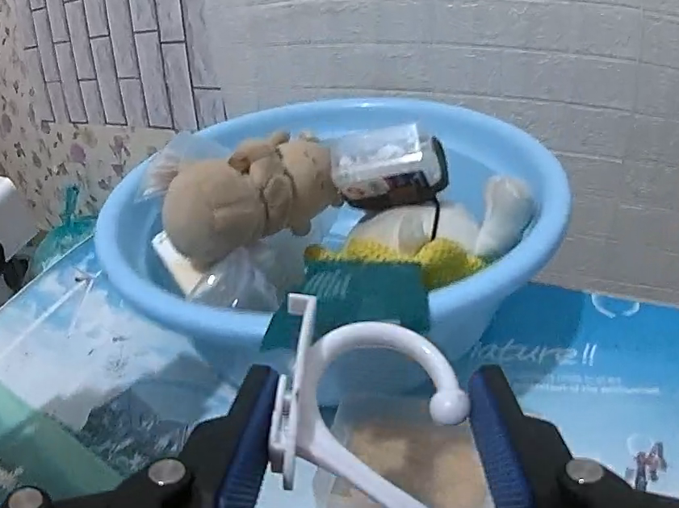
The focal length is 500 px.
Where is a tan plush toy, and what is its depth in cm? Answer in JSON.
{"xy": [221, 203], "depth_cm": 20.5}
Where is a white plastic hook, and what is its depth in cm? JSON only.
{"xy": [298, 433], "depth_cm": 11.4}
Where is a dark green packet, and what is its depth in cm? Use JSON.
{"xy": [351, 290], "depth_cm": 17.0}
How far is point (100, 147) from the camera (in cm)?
105.5
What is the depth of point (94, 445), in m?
0.223
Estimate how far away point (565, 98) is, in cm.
65.7
